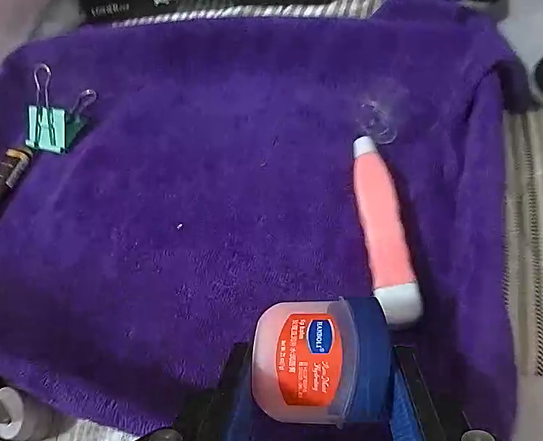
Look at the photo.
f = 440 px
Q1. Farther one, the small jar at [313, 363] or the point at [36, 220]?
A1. point at [36, 220]

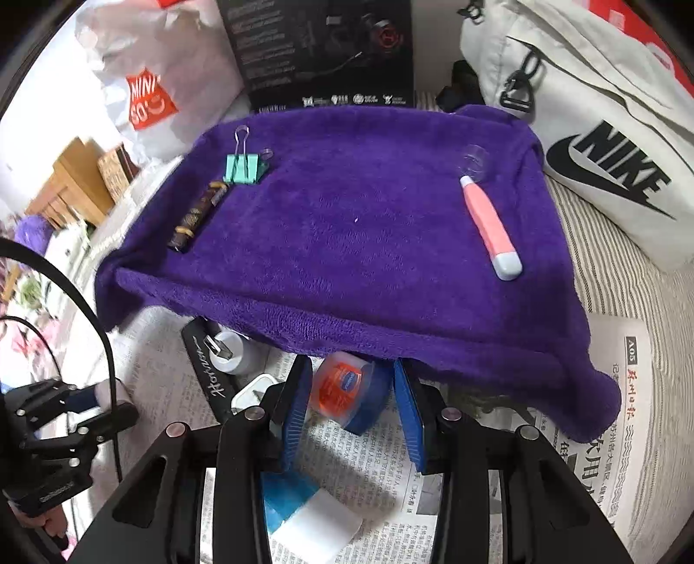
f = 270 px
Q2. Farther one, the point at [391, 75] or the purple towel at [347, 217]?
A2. point at [391, 75]

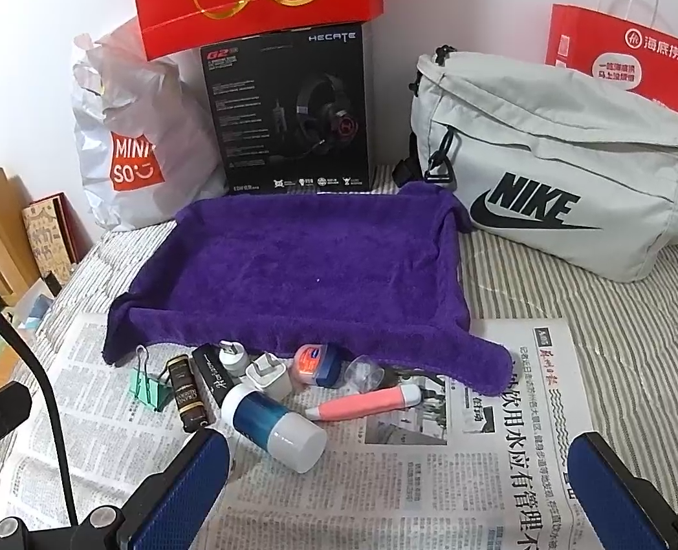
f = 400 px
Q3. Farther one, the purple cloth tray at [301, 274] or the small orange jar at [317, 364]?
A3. purple cloth tray

